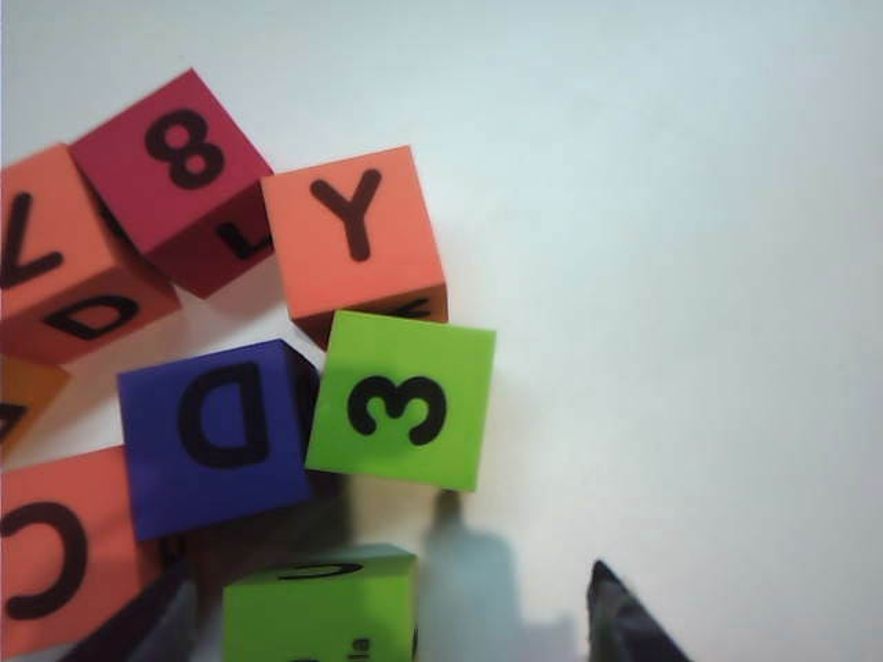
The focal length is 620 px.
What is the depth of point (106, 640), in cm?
7.6
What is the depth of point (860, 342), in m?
0.240
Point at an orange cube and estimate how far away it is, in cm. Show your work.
Location: (353, 240)
Opposite edges: (280, 265), (433, 231)
Size in the image = √((433 − 280)² + (265 − 231)²) = 157 px
Real size ≈ 5.0 cm
Depth = focal length × real size ÷ size in the image = 620 × 5.0 ÷ 157 = 19.7 cm
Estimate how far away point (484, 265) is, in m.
0.252
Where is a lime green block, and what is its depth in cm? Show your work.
Location: (406, 382)
Opposite edges: (321, 388), (485, 412)
Size in the image = √((485 − 321)² + (412 − 388)²) = 166 px
Real size ≈ 5.0 cm
Depth = focal length × real size ÷ size in the image = 620 × 5.0 ÷ 166 = 18.7 cm
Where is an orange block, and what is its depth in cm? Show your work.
Location: (77, 290)
Opposite edges: (13, 166), (100, 346)
Size in the image = √((100 − 13)² + (346 − 166)²) = 200 px
Real size ≈ 6.9 cm
Depth = focal length × real size ÷ size in the image = 620 × 6.9 ÷ 200 = 21.4 cm
